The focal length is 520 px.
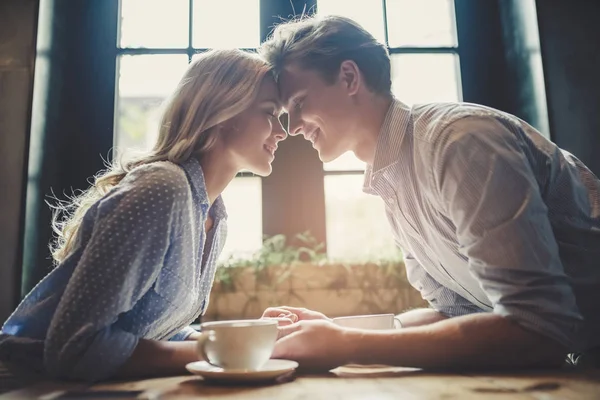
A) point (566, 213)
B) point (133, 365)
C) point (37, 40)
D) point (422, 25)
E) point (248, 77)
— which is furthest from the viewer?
point (422, 25)

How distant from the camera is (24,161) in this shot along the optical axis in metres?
1.70

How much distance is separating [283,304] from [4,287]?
0.89 m

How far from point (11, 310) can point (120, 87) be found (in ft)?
2.95

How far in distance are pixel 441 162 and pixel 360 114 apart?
1.53 ft

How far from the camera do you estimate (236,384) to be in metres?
0.76

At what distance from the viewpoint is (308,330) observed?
882mm

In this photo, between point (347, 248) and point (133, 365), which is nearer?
point (133, 365)

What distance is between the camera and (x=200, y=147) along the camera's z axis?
127cm

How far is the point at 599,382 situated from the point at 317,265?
1.17m

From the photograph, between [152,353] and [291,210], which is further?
[291,210]

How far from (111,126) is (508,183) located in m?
1.52

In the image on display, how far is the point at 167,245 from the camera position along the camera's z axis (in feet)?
3.09

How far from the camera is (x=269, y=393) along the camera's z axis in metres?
0.69

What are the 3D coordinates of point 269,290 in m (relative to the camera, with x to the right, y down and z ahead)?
(-0.11, 0.31, 1.79)

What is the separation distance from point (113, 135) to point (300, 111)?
866 millimetres

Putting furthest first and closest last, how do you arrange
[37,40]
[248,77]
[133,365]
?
1. [37,40]
2. [248,77]
3. [133,365]

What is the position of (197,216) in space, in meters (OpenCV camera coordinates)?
(-0.23, 0.04, 1.15)

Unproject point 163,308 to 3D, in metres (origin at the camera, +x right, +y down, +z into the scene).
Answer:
(-0.26, 0.21, 1.00)

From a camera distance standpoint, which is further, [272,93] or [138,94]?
[138,94]

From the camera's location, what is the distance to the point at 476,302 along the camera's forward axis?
1272mm

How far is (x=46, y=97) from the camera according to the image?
1.82 meters

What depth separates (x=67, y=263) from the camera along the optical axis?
37.2 inches
